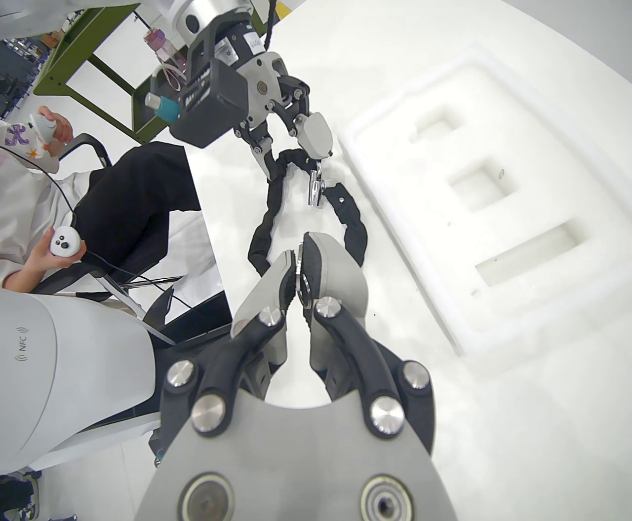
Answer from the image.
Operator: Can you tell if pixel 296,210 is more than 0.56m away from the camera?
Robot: nope
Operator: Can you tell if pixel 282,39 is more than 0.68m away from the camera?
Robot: nope
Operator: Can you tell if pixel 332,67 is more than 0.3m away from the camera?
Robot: yep
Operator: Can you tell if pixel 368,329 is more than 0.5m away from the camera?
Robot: nope
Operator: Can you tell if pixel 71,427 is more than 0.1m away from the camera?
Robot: yep
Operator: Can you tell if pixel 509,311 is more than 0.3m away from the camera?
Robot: nope
